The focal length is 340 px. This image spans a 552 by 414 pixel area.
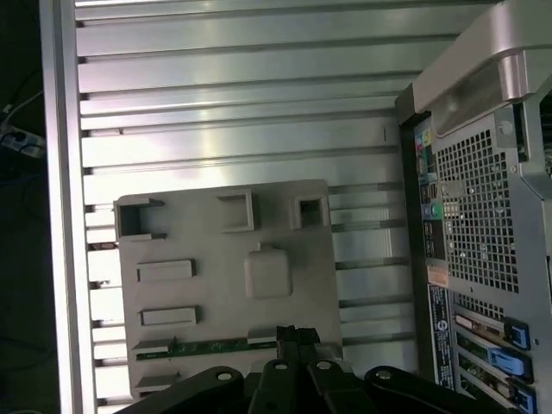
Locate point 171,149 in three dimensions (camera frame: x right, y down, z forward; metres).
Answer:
(-0.109, -0.066, 0.359)

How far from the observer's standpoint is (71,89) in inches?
14.15

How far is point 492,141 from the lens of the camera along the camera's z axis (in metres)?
0.23

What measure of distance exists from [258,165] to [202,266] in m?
0.12

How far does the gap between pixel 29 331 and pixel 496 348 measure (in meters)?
1.39

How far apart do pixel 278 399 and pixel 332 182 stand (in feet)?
0.94

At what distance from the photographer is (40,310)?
1.16 m

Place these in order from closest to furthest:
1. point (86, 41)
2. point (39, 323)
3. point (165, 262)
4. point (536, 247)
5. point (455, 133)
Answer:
1. point (536, 247)
2. point (455, 133)
3. point (165, 262)
4. point (86, 41)
5. point (39, 323)

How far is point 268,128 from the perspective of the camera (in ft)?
1.19

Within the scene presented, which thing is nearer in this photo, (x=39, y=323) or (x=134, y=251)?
(x=134, y=251)

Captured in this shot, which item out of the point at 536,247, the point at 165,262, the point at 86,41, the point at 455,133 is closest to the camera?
the point at 536,247

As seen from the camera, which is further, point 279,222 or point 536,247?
point 279,222

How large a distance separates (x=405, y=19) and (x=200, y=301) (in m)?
0.37

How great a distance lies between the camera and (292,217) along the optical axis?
336mm

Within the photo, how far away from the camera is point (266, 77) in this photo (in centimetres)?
36.3

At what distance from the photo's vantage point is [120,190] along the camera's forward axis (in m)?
0.36

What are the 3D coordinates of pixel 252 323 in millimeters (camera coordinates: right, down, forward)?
(-23, 113, 347)

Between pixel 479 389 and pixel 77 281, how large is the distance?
15.55 inches

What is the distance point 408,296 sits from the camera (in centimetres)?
35.6

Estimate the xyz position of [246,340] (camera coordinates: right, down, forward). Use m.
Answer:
(-0.028, 0.127, 0.337)

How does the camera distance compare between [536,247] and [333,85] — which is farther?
[333,85]

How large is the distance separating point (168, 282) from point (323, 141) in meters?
0.22

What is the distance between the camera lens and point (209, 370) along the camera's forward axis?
10.9 cm
